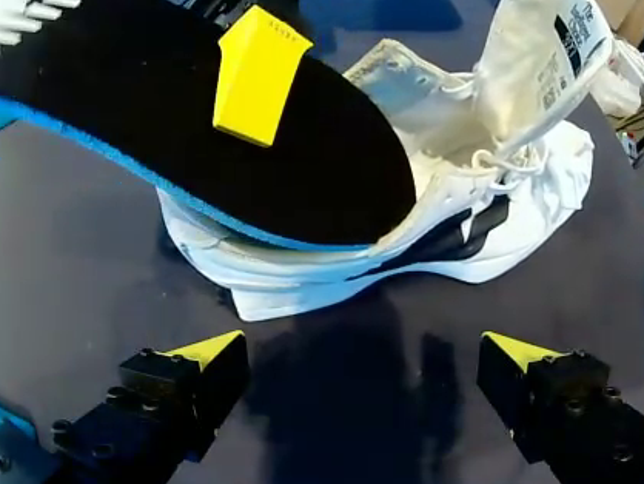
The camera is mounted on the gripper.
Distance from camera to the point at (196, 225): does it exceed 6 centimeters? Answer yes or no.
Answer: yes
